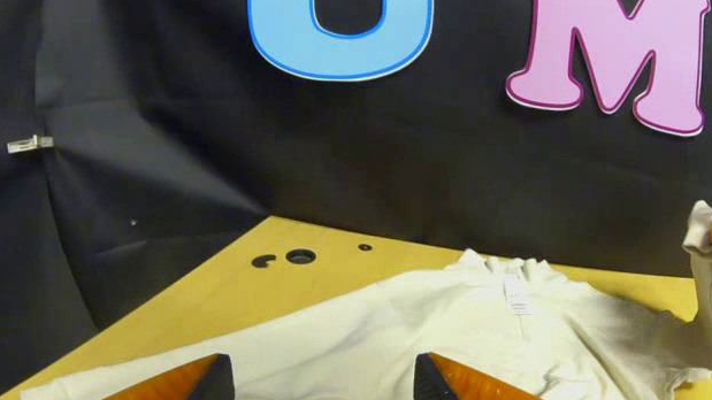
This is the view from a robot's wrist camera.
So how far away from us is pixel (x=634, y=229) in this picture?
A. 24.0 cm
B. 50.9 cm
Answer: B
is pixel (x=510, y=168) behind the cream long-sleeved garment at (x=469, y=345) depth-wise
A. No
B. Yes
Answer: B
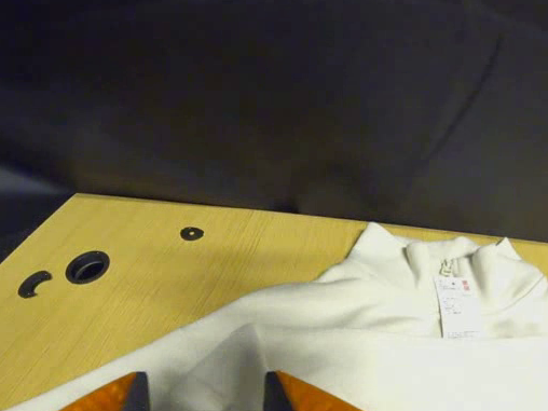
So how far away from us is pixel (x=387, y=95) in this picture?
A. 47.1 cm
B. 11.4 cm
C. 95.9 cm
D. 23.2 cm
Answer: D
is pixel (x=8, y=115) behind pixel (x=108, y=53) depth-wise
A. No
B. Yes
Answer: B
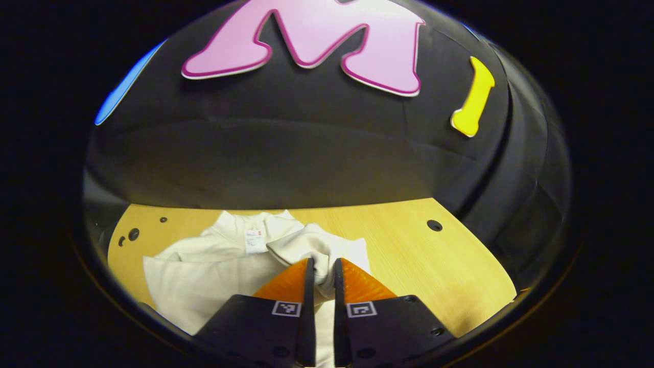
So how far away from us is the wooden table at (x=409, y=255) in this picture?
A. 28.7 cm
B. 59.8 cm
C. 13.7 cm
D. 6.6 cm
Answer: A
is pixel (x=388, y=269) behind pixel (x=214, y=156) depth-wise
A. No
B. Yes
Answer: B
